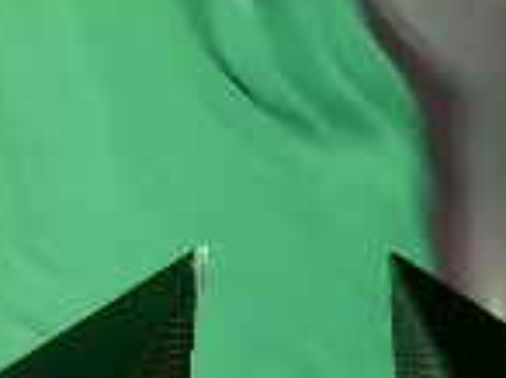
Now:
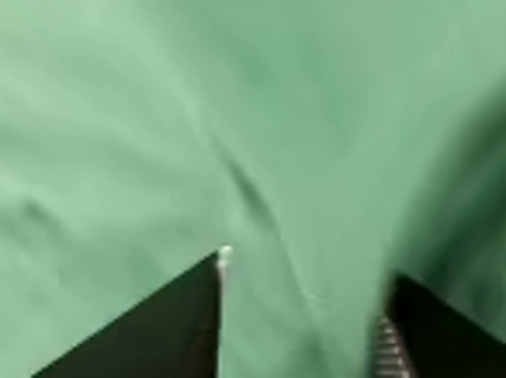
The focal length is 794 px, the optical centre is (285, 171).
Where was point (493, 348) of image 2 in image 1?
on the gripper
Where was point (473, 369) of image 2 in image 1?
on the gripper
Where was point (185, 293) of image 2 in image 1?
on the gripper
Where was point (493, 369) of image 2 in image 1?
on the gripper
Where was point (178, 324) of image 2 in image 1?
on the gripper
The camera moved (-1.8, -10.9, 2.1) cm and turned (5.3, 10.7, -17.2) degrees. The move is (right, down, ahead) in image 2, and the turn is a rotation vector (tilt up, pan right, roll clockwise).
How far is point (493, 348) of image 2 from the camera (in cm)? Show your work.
Same point in image 1: it moves with the camera, so can't triangulate
Estimated depth ≈ 14.4 cm
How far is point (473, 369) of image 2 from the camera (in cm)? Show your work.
Same point in image 1: it moves with the camera, so can't triangulate
Estimated depth ≈ 13.6 cm
